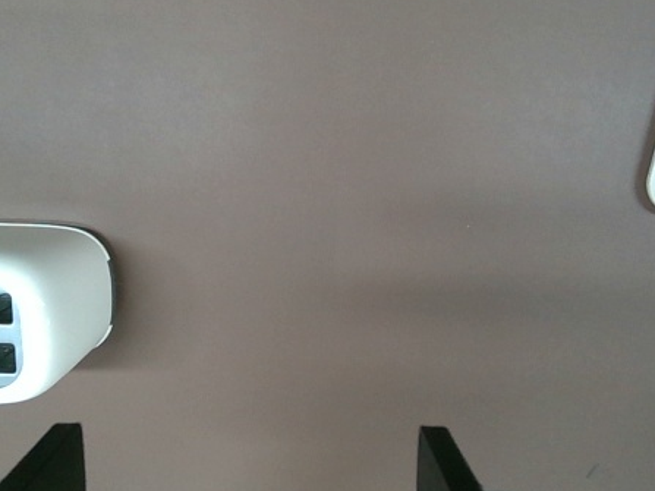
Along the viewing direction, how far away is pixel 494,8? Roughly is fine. 0.57 m
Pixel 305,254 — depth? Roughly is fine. 0.60 m
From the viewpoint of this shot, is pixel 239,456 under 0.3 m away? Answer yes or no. no
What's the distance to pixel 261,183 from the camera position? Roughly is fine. 0.58 m
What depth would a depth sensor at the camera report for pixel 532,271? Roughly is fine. 0.61 m
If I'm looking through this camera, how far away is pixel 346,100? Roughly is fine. 0.57 m
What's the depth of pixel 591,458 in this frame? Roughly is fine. 0.65 m
